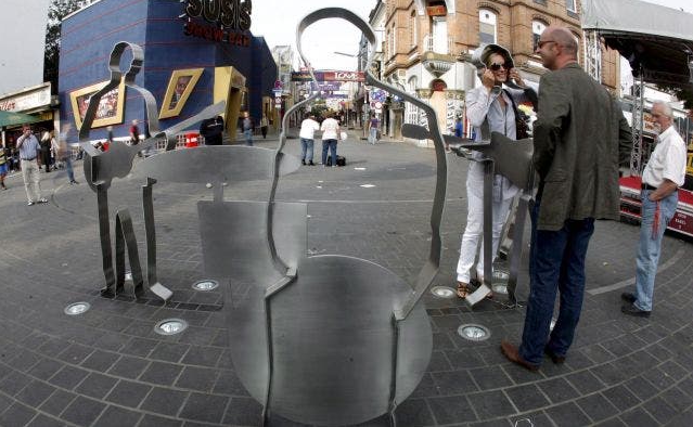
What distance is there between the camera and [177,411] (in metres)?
2.22

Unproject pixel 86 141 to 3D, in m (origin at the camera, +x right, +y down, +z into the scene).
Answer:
(-2.21, -0.61, 3.56)

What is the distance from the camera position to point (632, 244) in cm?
587

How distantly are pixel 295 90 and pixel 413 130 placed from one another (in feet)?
247

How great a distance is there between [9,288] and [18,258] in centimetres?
118

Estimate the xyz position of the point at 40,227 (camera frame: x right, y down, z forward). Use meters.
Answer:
(-4.86, 0.22, 6.67)

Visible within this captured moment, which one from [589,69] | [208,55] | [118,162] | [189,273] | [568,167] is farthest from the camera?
[208,55]

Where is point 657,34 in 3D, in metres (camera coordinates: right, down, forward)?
(5.35, -3.09, 7.21)

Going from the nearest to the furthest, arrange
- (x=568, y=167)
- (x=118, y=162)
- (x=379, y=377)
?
(x=379, y=377) < (x=568, y=167) < (x=118, y=162)

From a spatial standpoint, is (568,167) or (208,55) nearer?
(568,167)

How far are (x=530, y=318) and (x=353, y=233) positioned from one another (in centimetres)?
357

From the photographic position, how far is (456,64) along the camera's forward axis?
1045 inches

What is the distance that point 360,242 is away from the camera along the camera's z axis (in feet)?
18.2

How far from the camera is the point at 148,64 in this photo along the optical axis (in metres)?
20.3

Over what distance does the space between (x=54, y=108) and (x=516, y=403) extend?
31365 mm

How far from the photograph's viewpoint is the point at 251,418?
2162 millimetres

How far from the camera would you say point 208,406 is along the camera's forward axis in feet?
7.41

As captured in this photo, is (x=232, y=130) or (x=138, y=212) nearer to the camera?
(x=138, y=212)

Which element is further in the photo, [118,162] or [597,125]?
[118,162]

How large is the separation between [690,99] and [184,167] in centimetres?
1127

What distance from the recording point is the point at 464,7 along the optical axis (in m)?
26.3

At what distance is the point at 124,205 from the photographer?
8180mm

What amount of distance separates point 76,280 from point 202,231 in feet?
9.12
